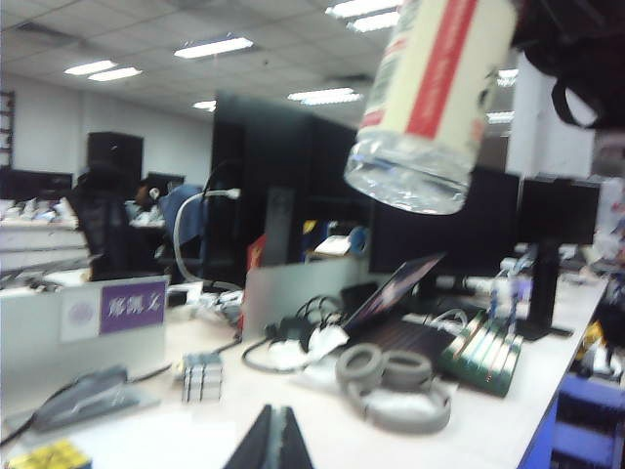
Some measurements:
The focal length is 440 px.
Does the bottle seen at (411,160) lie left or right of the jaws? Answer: I'm going with right.
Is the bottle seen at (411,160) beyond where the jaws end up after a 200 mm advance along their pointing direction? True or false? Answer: False
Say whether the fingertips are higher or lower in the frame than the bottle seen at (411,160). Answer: The fingertips are lower in the frame.
